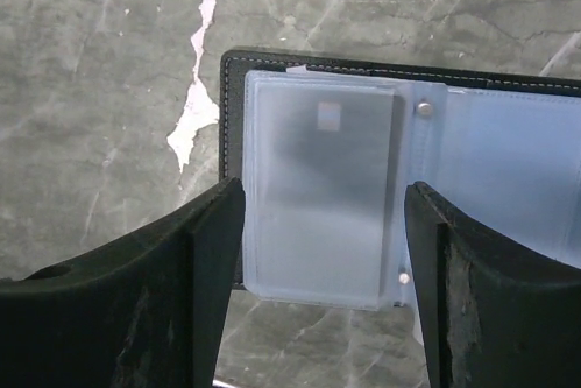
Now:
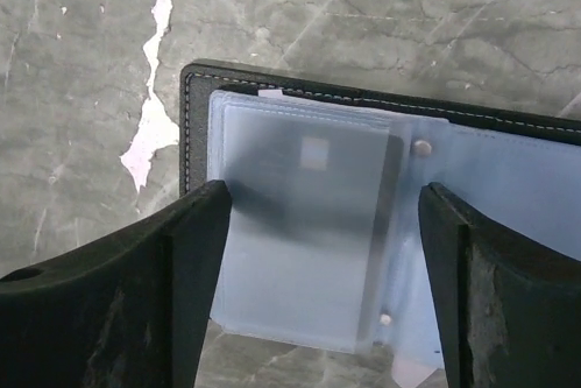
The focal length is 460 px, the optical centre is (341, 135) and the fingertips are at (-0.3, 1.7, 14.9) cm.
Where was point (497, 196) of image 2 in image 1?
[490, 146]
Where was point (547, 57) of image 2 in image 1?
[524, 26]
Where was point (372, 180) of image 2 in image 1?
[381, 138]
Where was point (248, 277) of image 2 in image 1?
[277, 242]
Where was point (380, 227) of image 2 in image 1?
[391, 184]
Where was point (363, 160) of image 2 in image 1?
[373, 120]
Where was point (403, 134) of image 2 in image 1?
[405, 94]
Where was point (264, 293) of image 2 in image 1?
[294, 254]
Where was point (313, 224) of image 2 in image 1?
[332, 184]
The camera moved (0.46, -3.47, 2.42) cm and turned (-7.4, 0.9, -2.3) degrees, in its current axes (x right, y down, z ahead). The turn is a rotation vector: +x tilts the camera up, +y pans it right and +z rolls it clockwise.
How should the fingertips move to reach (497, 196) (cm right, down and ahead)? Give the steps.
Match in image 1: (490, 146)
Lens distortion: small
Without the rotation = (490, 146) rotated by (7.4, -0.9, 2.3) degrees = (483, 92)
Shift in y = 92 - 196 = -104 px
Pixels from centre = 92 - 135 = -43 px
Depth = (focal length * move down - pixels from centre * move ahead) / shift = (460 * (-3.47) - (-43) * 2.42) / (-104) = (-1596.2 - (-104.06)) / (-104) = -1492.14 / (-104) = 14.3 cm
Right of the camera = (x - centre x) * depth / focal length = (497 - 341) * 14.3 / 460 = 4.8 cm
Down from the camera = (y - centre y) * depth / focal length = (196 - 135) * 14.3 / 460 = 1.9 cm
From the fingertips = (right, down, depth) - fingertips = (4.8, 1.9, 14.3) - (-0.3, 1.7, 14.9) = (5.1, 0.2, -0.6) cm
Would closing now pinch that exact spot? no
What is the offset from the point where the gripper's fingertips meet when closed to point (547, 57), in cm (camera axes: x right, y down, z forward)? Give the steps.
Match in image 1: (524, 26)
Lens distortion: small
Without the rotation = (524, 26) rotated by (7.4, -0.9, 2.3) degrees = (528, -30)
Shift in y = -30 - 57 = -87 px
Pixels from centre = -30 - 135 = -165 px
Depth = (focal length * move down - pixels from centre * move ahead) / shift = (460 * (-3.47) - (-165) * 2.42) / (-87) = (-1596.2 - (-399.3)) / (-87) = -1196.9 / (-87) = 13.8 cm
Right of the camera = (x - centre x) * depth / focal length = (547 - 341) * 13.8 / 460 = 6.2 cm
Down from the camera = (y - centre y) * depth / focal length = (57 - 135) * 13.8 / 460 = -2.3 cm
From the fingertips = (right, down, depth) - fingertips = (6.2, -2.3, 13.8) - (-0.3, 1.7, 14.9) = (6.5, -4.0, -1.1) cm
Would closing now pinch that exact spot? no
